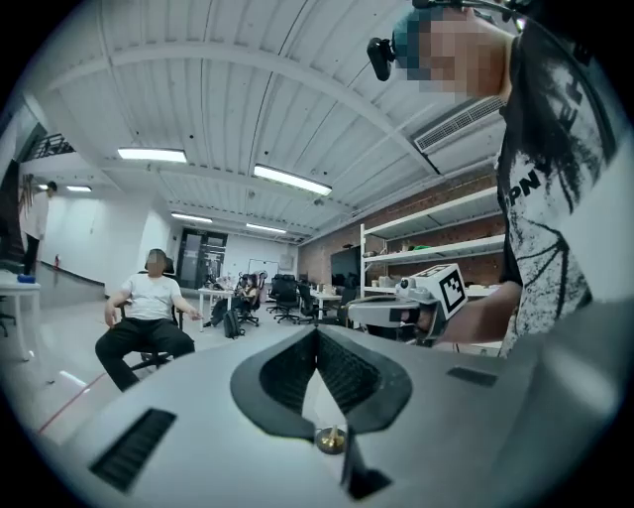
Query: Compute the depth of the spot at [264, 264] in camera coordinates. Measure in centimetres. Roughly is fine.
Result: about 538 cm
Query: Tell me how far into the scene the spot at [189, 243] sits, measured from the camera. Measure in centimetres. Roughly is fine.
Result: about 453 cm
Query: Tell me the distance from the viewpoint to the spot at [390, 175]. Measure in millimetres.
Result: about 2281 mm
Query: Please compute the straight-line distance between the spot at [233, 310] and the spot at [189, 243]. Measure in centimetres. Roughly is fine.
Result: about 393 cm
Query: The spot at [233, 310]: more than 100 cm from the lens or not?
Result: yes
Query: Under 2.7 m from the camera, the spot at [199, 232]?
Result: no
